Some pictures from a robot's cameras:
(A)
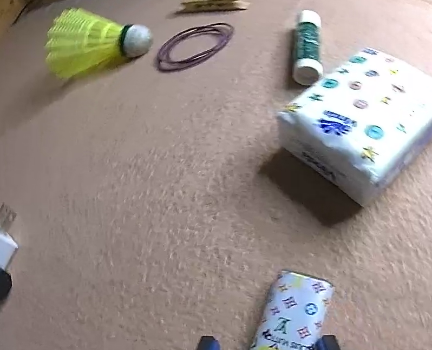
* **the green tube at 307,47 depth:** 19 centimeters
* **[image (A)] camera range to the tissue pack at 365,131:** 12 centimeters
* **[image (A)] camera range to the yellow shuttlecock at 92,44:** 24 centimeters
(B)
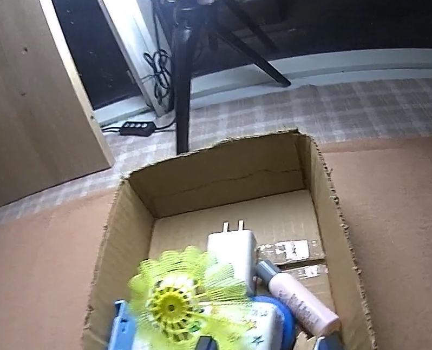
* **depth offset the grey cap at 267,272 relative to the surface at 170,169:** -7 centimeters
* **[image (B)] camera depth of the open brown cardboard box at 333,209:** 20 centimeters
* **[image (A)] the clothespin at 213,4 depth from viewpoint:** 26 centimeters
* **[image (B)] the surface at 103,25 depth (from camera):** 46 centimeters
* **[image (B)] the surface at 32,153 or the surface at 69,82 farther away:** the surface at 32,153
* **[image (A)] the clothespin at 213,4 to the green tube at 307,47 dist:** 12 centimeters
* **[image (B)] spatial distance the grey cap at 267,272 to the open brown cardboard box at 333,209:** 7 centimeters
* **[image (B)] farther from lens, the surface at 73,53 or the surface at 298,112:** the surface at 73,53
